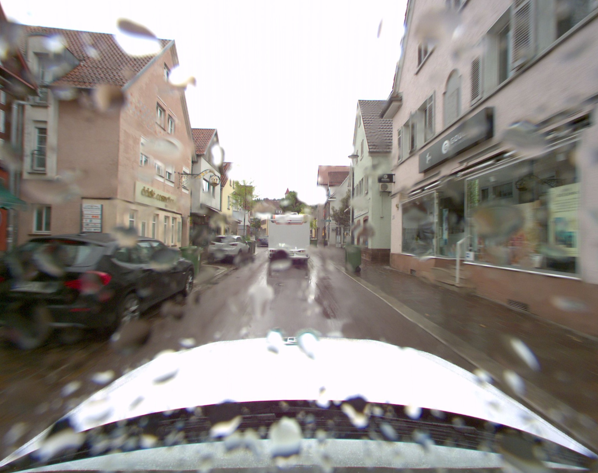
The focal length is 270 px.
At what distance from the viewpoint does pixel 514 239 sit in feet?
20.6

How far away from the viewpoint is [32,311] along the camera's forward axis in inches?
138

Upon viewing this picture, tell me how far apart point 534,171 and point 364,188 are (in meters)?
12.5

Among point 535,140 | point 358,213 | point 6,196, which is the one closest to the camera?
point 535,140

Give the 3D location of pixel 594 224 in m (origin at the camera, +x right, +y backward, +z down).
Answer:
(4.27, -4.12, -0.18)

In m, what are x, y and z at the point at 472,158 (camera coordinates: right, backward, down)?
(4.31, -6.96, -1.92)

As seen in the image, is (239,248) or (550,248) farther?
(239,248)

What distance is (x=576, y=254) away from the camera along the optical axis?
4.33 meters

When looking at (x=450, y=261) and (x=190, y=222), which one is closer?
(x=450, y=261)

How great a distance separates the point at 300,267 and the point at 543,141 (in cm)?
1077

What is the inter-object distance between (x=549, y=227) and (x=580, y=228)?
937mm

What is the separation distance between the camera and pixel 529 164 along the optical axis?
5714mm

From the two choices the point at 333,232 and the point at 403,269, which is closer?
the point at 403,269

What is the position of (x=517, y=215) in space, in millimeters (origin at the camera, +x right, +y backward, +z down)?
(4807, -6233, -450)

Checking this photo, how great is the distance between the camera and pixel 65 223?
37.5 ft

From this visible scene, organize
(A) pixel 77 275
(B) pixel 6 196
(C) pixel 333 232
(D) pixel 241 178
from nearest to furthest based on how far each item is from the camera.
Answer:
(A) pixel 77 275
(B) pixel 6 196
(D) pixel 241 178
(C) pixel 333 232

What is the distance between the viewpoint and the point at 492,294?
6.18 meters

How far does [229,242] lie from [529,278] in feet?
40.0

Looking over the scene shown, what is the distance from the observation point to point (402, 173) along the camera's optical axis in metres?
11.8

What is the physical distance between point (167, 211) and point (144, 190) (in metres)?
3.20

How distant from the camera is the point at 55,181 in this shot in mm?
10728

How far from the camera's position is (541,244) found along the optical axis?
5.40m

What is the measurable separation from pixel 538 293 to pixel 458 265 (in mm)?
2277
